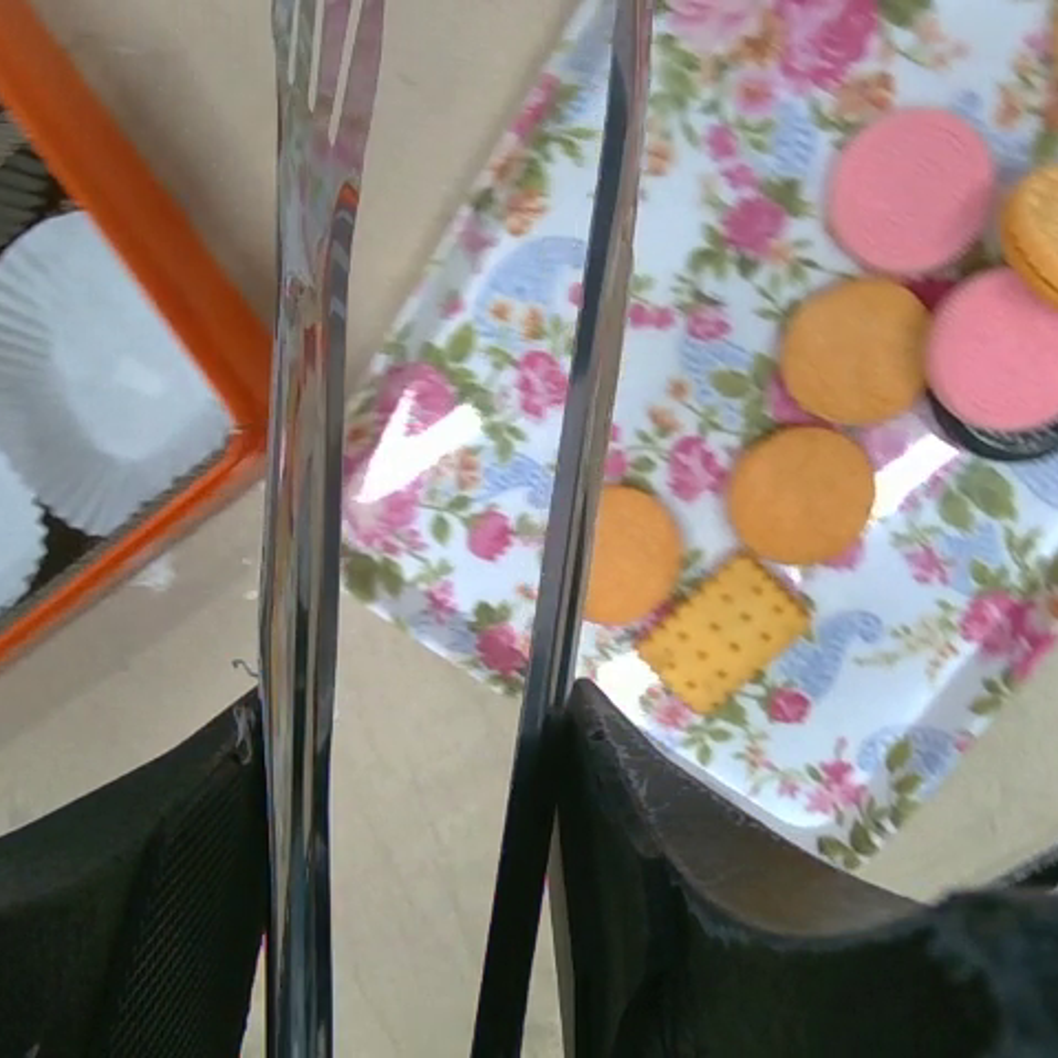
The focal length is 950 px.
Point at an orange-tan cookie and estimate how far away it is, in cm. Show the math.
Pixel: (799, 494)
Edge pixels: (728, 495), (873, 495)
Size in pixels = 873 - 728 = 145 px
Real size ~ 4.2 cm
Distance from the camera = focal length * real size / size in pixels = 950 * 4.2 / 145 = 27.5 cm
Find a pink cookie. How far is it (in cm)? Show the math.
Pixel: (915, 175)
Edge pixels: (829, 191), (995, 191)
Size in pixels = 995 - 829 = 166 px
Real size ~ 4.4 cm
Distance from the camera = focal length * real size / size in pixels = 950 * 4.4 / 166 = 25.2 cm
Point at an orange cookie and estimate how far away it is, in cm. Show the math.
Pixel: (638, 552)
Edge pixels: (628, 622), (645, 491)
Size in pixels = sqrt((645 - 628)**2 + (622 - 491)**2) = 132 px
Real size ~ 4.1 cm
Distance from the camera = focal length * real size / size in pixels = 950 * 4.1 / 132 = 29.5 cm
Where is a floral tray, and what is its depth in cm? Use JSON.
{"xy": [948, 600], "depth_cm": 28.9}
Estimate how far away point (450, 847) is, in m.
0.33
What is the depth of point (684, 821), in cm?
9.0
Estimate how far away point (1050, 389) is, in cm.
25.3
